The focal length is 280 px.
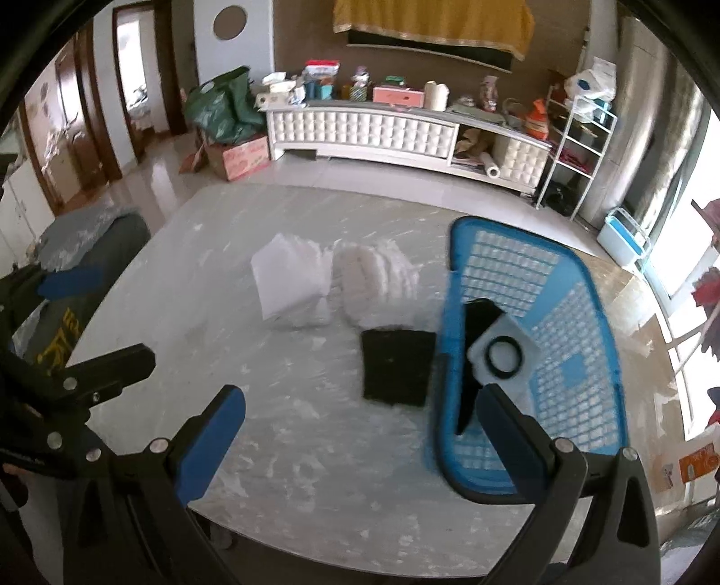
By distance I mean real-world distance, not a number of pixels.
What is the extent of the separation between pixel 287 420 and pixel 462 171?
157.6 centimetres

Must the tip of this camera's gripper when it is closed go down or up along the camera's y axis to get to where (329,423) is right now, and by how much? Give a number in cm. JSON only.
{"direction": "down", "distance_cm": 7.6}

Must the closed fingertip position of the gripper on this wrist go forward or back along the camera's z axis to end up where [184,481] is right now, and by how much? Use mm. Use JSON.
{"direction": "back", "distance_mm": 77}

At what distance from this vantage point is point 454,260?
20.8 centimetres

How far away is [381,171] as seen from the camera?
1424mm

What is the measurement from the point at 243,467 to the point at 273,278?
0.701 ft

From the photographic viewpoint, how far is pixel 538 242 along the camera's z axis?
0.833 ft

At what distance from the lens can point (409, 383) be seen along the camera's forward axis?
269mm

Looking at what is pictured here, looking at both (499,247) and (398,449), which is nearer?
(398,449)

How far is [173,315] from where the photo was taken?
12.14 inches

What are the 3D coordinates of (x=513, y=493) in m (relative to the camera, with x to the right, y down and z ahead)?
(0.077, 0.095, 0.101)

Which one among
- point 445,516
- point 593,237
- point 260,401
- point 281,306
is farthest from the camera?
point 593,237

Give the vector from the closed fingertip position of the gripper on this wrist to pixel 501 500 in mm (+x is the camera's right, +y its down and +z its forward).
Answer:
(69, 61, -29)

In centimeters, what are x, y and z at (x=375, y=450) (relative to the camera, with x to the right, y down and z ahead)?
(1.2, 13.5, 23.2)

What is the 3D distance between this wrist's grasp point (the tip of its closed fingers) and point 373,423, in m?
0.142

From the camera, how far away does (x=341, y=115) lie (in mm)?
1239

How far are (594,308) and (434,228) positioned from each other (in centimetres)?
29.2

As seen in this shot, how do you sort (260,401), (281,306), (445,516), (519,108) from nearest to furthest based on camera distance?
(445,516) → (260,401) → (281,306) → (519,108)

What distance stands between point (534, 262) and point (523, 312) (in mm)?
77

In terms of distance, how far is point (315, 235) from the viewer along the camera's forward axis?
41.1cm

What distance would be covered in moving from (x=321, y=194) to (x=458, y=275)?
37.7cm

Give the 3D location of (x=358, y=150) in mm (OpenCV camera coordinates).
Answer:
(-21, -886, 1397)

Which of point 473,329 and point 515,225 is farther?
point 515,225

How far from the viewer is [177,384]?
0.254 meters

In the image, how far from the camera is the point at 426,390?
266 millimetres

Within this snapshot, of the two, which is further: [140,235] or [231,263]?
[140,235]

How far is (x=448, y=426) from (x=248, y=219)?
0.446m
